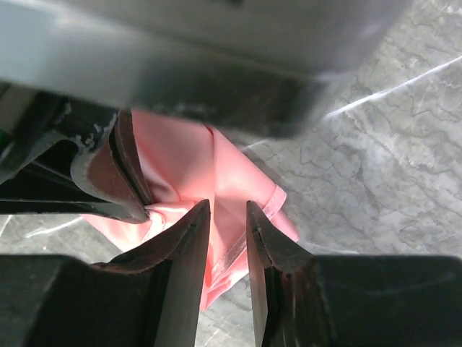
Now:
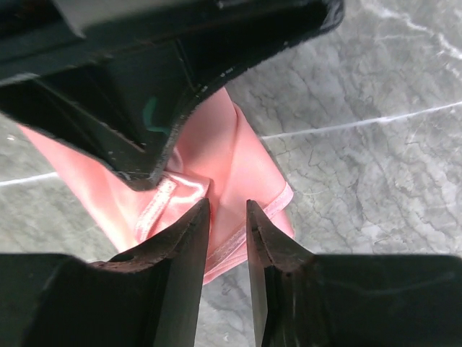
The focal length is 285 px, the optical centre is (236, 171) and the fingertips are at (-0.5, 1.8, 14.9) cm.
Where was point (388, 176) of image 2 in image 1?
[399, 156]
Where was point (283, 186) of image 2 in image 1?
[273, 189]
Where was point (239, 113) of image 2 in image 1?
[212, 131]
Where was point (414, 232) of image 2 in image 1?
[450, 212]
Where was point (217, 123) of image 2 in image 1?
[193, 145]
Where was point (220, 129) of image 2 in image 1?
[198, 151]
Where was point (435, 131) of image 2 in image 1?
[451, 91]
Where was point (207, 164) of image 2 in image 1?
[196, 185]
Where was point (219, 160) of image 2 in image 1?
[206, 180]
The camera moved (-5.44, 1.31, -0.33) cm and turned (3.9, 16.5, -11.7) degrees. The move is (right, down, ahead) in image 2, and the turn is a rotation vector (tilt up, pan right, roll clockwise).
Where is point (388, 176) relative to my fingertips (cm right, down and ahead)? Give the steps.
In image 1: (399, 156)
Lens distortion: small
Corrected for the turn = (399, 156) rotated by (-3.9, -16.5, 11.7) degrees = (302, 198)
Parallax in x = 302 - 388 = -86 px
Pixels from centre = 302 - 236 = 66 px
Depth = (focal length * move right - pixels from centre * move ahead) / parallax = (285 * (-5.44) - 66 * (-0.33)) / (-86) = (-1550.4 - (-21.78)) / (-86) = -1528.62 / (-86) = 17.8 cm
Right of the camera = (x - centre x) * depth / focal length = (388 - 236) * 17.8 / 285 = 9.5 cm
Down from the camera = (y - centre y) * depth / focal length = (176 - 171) * 17.8 / 285 = 0.3 cm
Offset = (right, down, depth) - fingertips = (9.5, 0.3, 17.8) - (-0.5, 1.8, 14.9) = (10.0, -1.5, 2.9) cm
Between the fingers? no
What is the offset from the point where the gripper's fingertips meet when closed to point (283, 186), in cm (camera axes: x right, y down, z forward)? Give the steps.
In image 1: (273, 189)
Lens distortion: small
Corrected for the turn = (273, 189) rotated by (-3.9, -16.5, 11.7) degrees = (184, 208)
Parallax in x = 184 - 283 = -99 px
Pixels from centre = 184 - 236 = -52 px
Depth = (focal length * move right - pixels from centre * move ahead) / parallax = (285 * (-5.44) - (-52) * (-0.33)) / (-99) = (-1550.4 - 17.16) / (-99) = -1567.56 / (-99) = 15.8 cm
Right of the camera = (x - centre x) * depth / focal length = (283 - 236) * 15.8 / 285 = 2.6 cm
Down from the camera = (y - centre y) * depth / focal length = (186 - 171) * 15.8 / 285 = 0.8 cm
Offset = (right, down, depth) - fingertips = (2.6, 0.8, 15.8) - (-0.5, 1.8, 14.9) = (3.1, -1.0, 0.9) cm
Between the fingers? maybe
